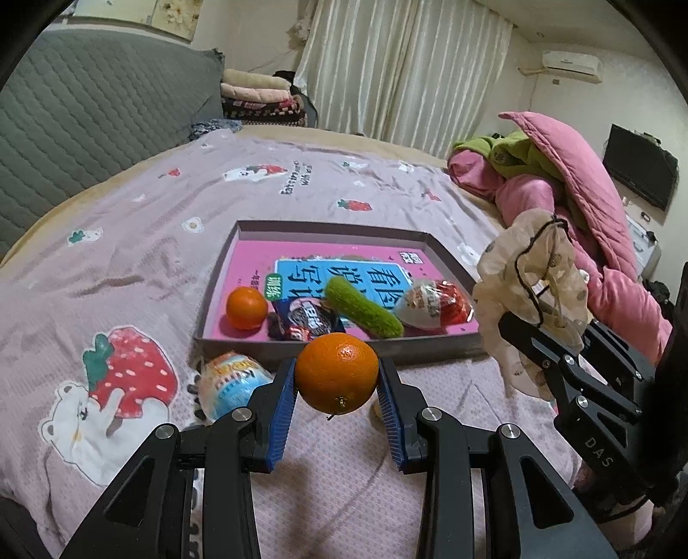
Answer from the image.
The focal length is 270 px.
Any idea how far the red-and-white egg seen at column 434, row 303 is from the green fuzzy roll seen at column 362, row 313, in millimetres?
78 millimetres

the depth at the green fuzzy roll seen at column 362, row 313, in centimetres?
20.2 centimetres

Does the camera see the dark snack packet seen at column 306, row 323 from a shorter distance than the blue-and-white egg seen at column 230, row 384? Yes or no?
no

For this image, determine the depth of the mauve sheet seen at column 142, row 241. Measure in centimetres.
30.1 centimetres

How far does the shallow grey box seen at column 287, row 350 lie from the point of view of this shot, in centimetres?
19.4 centimetres

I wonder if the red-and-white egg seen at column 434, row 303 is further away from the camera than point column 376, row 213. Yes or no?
no

